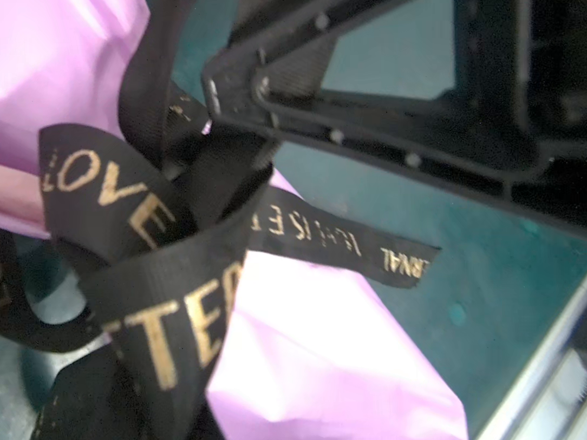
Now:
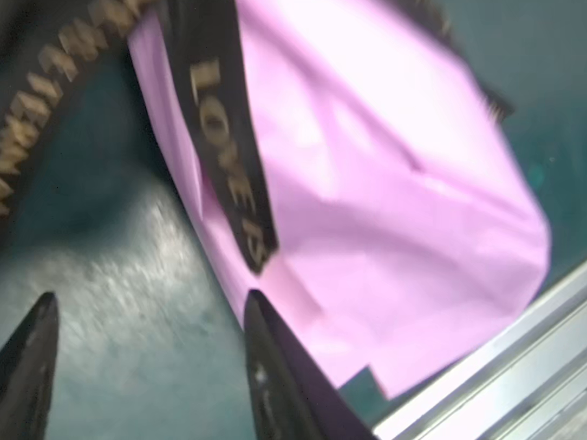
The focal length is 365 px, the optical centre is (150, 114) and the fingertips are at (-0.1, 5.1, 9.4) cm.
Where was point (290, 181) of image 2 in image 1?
[242, 417]
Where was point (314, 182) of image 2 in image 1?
[263, 409]
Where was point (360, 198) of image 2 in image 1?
[304, 411]
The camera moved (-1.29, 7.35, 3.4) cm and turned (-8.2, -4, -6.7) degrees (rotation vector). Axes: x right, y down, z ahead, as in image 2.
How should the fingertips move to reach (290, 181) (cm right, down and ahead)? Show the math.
Match in image 1: (242, 417)
Lens distortion: small, but non-square pixels can throw off triangulation
Depth by eye ≈ 11.9 cm
Right of the camera ≈ 4.6 cm
Down from the camera ≈ 2.0 cm
Offset = (right, down, depth) − fingertips = (4.6, 2.0, 11.9) − (-0.1, 5.1, 9.4) = (4.7, -3.1, 2.5) cm
If I closed now, would that point be between the fingertips? no
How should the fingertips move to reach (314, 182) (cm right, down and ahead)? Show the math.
Match in image 1: (263, 409)
Lens distortion: small, but non-square pixels can throw off triangulation
Depth by eye ≈ 12.0 cm
Right of the camera = (x − centre x) × depth / focal length = (314 − 150) × 12.0 / 365 = 5.4 cm
Down from the camera = (y − centre y) × depth / focal length = (182 − 114) × 12.0 / 365 = 2.2 cm
Offset = (right, down, depth) − fingertips = (5.4, 2.2, 12.0) − (-0.1, 5.1, 9.4) = (5.5, -2.9, 2.6) cm
If I closed now, would that point be between the fingertips? no
